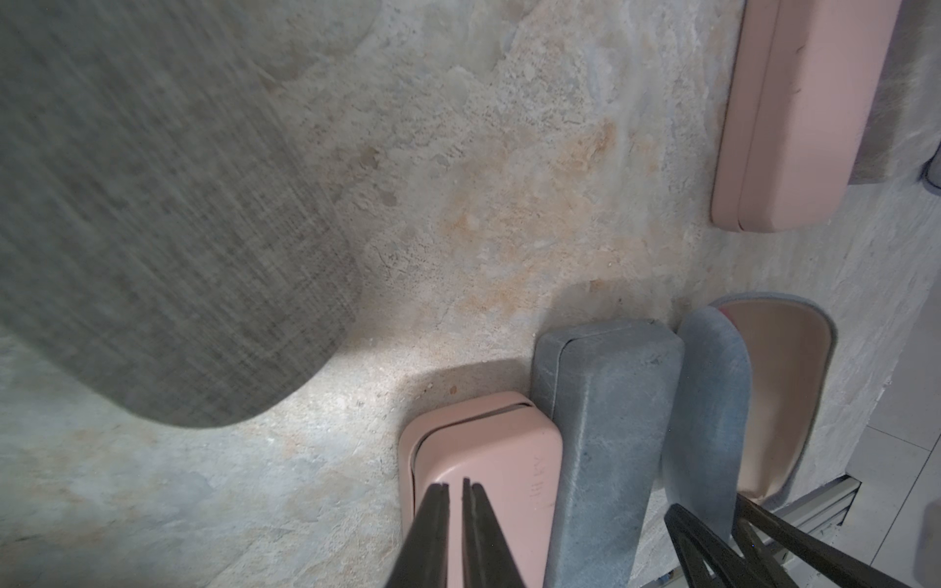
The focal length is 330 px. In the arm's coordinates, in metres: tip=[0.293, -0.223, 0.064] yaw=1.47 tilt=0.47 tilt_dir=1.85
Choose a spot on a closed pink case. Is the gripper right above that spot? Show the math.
Closed pink case: at (488, 457)
Spot straight below the gripper: (405, 401)
Offset right in the picture ≈ 0.024 m
Offset up in the picture ≈ -0.014 m
Picture right, in the arm's axes = (cos(yaw), sin(yaw)) = (cos(1.47), sin(1.47)) = (0.101, 0.995)
Picture up, in the arm's axes = (-sin(yaw), cos(yaw)) = (-0.995, 0.101)
Move = offset right × picture right + offset up × picture up = 0.024 × (0.101, 0.995) + (-0.014) × (-0.995, 0.101) = (0.016, 0.022) m
New position = tip + move = (0.293, -0.223) + (0.016, 0.022) = (0.309, -0.201) m
Distance to move = √(0.016² + 0.022²) = 0.027 m
Lined up (within 0.02 m)? 0.027 ≥ 0.02, so no
